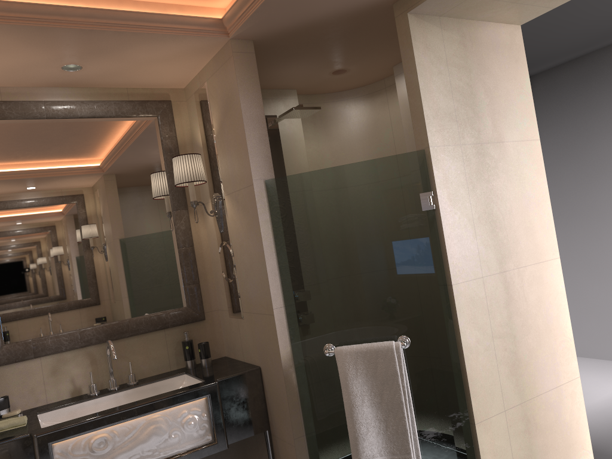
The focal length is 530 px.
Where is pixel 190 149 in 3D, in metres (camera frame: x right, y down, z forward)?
(-0.70, -0.48, 3.20)

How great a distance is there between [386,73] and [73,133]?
6.60 ft

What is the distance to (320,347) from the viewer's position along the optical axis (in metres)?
5.21

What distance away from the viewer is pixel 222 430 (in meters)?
2.58

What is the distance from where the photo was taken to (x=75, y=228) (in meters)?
2.82

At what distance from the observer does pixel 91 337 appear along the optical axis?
2789 mm

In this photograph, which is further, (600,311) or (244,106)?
(600,311)

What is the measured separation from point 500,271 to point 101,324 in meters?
2.07

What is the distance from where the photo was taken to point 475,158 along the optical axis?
2.55m

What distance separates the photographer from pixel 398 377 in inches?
93.6

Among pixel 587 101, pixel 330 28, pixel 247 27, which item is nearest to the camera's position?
pixel 247 27

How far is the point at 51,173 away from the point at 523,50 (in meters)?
2.58

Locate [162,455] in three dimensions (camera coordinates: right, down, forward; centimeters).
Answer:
(-66, 105, 245)

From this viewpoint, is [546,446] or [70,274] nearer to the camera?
[546,446]

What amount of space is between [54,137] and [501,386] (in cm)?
258

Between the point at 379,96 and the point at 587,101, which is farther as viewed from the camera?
the point at 587,101

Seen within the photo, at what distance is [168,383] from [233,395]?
1.41 ft

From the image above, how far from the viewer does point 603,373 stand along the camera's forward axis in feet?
14.3

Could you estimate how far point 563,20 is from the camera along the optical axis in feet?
11.7

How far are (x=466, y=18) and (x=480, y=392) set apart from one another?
1.78 meters

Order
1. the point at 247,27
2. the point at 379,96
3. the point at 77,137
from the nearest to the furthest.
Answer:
1. the point at 247,27
2. the point at 77,137
3. the point at 379,96

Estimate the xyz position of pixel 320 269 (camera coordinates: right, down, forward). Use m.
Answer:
(0.15, 0.41, 5.49)

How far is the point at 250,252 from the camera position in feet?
8.85
